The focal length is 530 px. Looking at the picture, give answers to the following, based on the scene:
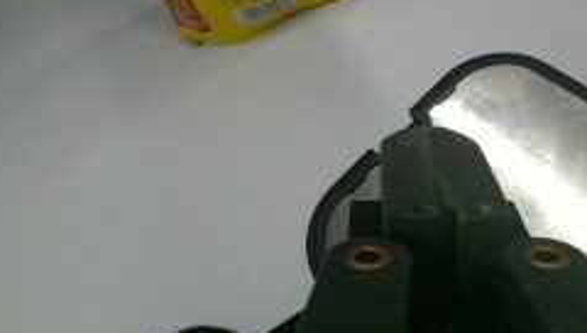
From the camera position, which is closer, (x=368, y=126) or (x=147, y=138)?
(x=368, y=126)

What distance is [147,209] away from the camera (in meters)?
0.260

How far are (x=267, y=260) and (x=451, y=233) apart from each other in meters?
0.152

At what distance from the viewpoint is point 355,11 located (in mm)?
268

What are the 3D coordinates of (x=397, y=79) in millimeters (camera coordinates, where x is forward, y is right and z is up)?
(239, 48, 40)

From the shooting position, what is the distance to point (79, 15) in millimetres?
349

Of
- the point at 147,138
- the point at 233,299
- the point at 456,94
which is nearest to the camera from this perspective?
the point at 456,94

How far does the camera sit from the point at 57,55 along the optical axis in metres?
0.338

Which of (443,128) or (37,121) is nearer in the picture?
(443,128)

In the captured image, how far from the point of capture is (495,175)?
0.091m

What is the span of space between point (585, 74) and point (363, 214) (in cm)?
16.3

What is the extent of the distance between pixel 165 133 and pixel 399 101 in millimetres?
119

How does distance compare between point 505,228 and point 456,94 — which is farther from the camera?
point 456,94

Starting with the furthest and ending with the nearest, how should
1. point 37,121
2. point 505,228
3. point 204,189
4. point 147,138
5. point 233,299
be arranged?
point 37,121
point 147,138
point 204,189
point 233,299
point 505,228

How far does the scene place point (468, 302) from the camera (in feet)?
0.254

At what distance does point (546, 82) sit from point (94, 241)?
0.717 ft

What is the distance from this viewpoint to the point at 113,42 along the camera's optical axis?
12.78 inches

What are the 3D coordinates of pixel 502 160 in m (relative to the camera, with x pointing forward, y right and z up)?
(0.094, 0.039, 0.001)

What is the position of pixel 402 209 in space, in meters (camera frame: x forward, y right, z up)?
(0.080, 0.017, -0.007)

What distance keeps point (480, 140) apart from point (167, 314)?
0.564 ft

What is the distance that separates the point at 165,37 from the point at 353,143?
0.139 m

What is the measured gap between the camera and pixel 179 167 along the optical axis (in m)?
0.264

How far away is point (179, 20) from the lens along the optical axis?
0.282 metres
